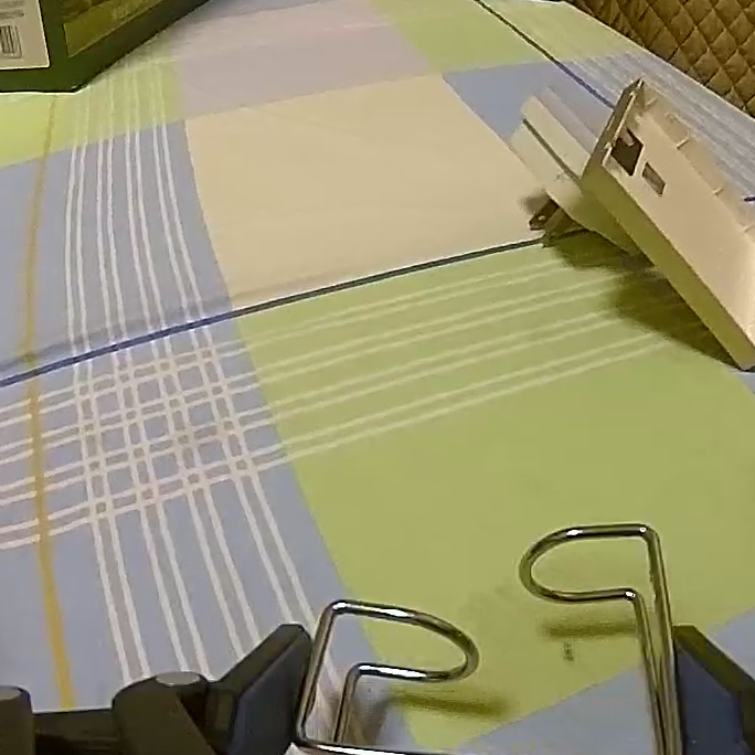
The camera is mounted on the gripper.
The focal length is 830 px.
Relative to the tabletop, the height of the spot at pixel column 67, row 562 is 0 cm.
